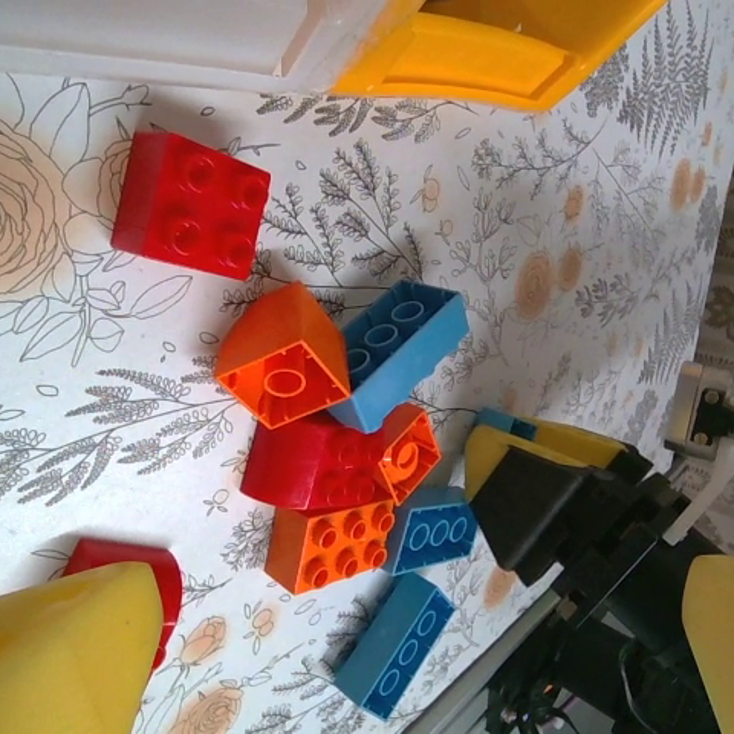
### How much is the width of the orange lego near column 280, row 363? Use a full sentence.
A gripper closing on the orange lego near column 280, row 363 needs an opening of about 4.0 cm.

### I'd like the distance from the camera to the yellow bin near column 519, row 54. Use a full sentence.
The depth of the yellow bin near column 519, row 54 is 19.8 cm.

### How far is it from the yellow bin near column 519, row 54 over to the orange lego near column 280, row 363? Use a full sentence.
A string stretched from the yellow bin near column 519, row 54 to the orange lego near column 280, row 363 would measure 12.9 cm.

